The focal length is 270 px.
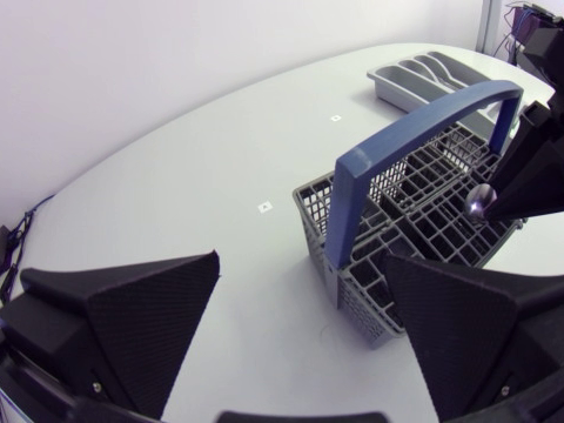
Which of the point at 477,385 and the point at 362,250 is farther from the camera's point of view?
the point at 362,250

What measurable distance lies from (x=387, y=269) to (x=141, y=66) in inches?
23.86

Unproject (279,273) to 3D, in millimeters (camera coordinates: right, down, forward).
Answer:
(-4, 75, 316)

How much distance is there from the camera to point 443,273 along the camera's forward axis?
0.061 meters

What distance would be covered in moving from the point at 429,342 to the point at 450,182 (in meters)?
0.186

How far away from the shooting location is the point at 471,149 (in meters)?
0.224

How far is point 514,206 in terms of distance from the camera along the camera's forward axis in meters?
0.129

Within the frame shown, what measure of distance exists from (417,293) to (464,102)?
11.8 centimetres

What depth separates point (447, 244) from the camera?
0.175 metres

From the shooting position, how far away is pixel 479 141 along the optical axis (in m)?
0.228

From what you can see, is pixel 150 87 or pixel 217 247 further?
pixel 150 87

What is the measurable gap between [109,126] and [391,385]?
707 mm

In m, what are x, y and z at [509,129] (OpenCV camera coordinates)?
(0.224, -0.077, 0.182)

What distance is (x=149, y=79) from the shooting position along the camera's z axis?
492 millimetres

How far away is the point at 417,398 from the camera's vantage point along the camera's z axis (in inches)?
7.78

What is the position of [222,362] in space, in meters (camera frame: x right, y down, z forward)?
(-0.069, 0.170, 0.260)

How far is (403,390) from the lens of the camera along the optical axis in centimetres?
20.7

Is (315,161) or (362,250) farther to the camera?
(315,161)

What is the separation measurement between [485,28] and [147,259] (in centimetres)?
118.9

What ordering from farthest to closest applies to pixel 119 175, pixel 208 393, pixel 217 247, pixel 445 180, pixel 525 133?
pixel 119 175 → pixel 217 247 → pixel 208 393 → pixel 445 180 → pixel 525 133

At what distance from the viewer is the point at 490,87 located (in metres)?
0.128

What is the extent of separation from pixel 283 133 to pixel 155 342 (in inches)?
17.68

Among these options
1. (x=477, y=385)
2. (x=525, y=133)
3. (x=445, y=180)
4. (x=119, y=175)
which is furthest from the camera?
(x=119, y=175)
